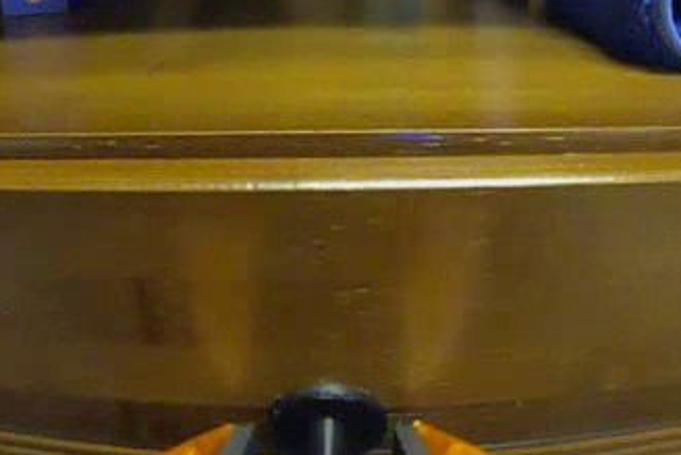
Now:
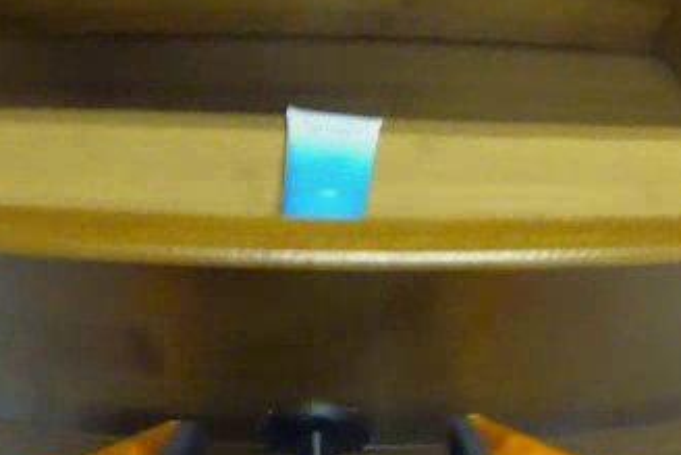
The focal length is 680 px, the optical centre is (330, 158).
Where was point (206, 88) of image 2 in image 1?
hidden
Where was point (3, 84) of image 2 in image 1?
out of view
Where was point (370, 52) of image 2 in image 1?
hidden
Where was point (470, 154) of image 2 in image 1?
out of view
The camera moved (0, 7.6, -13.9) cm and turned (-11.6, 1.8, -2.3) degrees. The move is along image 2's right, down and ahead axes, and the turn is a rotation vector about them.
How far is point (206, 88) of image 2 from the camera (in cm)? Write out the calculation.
In image 1: hidden, so can't triangulate
Depth ≈ 36.9 cm
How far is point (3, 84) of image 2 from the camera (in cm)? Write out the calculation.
In image 1: out of view, so can't triangulate
Depth ≈ 36.8 cm
